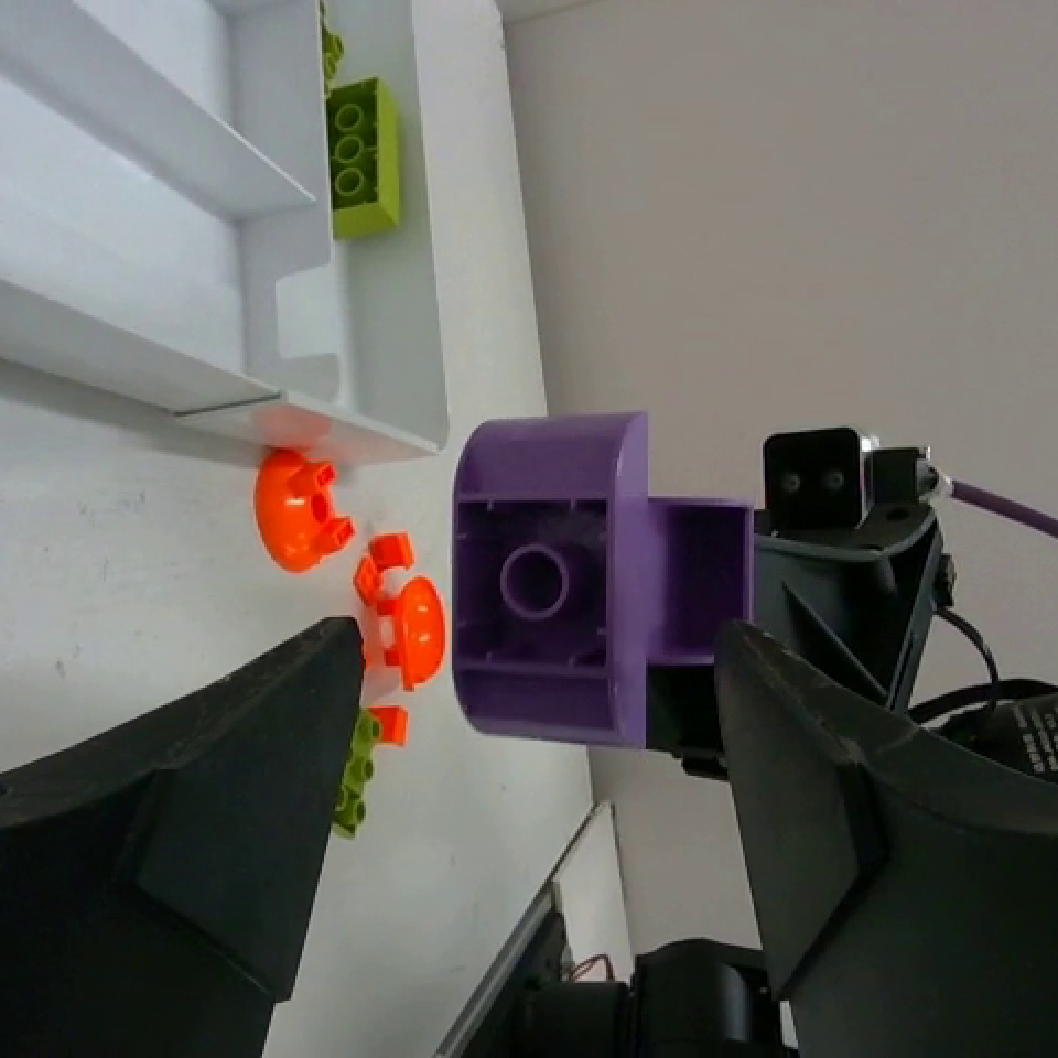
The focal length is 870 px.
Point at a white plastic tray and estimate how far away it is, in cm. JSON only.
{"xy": [100, 170], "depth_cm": 24.8}
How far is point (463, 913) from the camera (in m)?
0.452
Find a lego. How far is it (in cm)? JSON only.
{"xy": [364, 131], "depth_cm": 37.8}
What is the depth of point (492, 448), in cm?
16.2
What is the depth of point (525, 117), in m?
0.795
